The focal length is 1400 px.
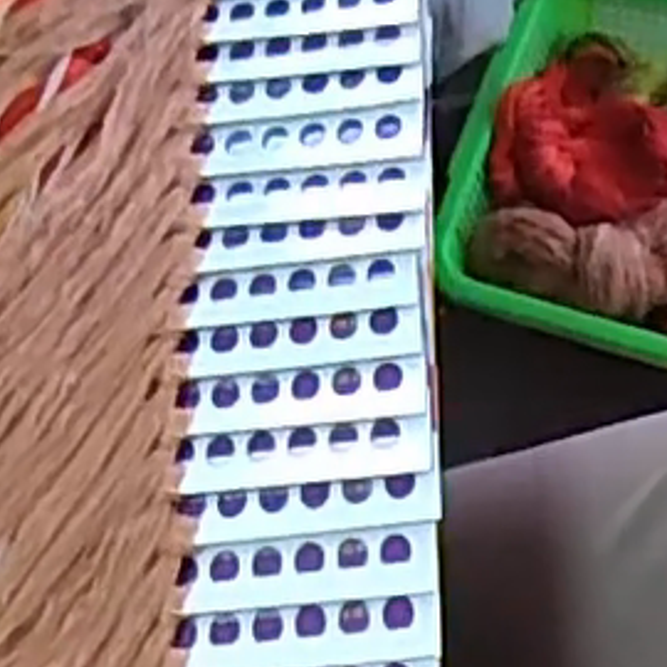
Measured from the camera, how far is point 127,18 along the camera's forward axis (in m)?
0.520

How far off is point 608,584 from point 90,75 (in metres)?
0.267

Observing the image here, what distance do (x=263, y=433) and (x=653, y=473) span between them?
0.170 m

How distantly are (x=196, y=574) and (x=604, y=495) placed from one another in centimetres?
18.3

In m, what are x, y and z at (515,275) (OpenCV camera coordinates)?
(0.133, -0.042, 1.018)

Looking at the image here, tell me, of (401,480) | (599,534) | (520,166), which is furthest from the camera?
(520,166)

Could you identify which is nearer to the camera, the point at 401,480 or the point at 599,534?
the point at 401,480

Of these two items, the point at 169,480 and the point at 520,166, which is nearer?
the point at 169,480

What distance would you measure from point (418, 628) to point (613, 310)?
24.76 inches

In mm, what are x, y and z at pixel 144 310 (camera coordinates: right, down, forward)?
(-62, -8, 470)

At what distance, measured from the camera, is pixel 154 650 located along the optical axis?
0.423 meters

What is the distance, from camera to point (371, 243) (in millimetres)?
469

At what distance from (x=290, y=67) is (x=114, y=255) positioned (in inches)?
3.83

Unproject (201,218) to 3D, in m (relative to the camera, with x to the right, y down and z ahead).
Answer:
(-0.045, -0.039, 0.484)

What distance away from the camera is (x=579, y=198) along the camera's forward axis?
107.2 centimetres

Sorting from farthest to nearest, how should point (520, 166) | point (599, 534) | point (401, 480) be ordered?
point (520, 166) → point (599, 534) → point (401, 480)

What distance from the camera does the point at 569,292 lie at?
39.78 inches

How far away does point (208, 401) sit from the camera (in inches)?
17.99

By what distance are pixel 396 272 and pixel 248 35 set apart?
0.120m

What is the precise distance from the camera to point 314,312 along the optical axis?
1.518 ft

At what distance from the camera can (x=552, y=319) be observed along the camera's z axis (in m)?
1.013

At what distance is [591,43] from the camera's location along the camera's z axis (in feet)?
3.708
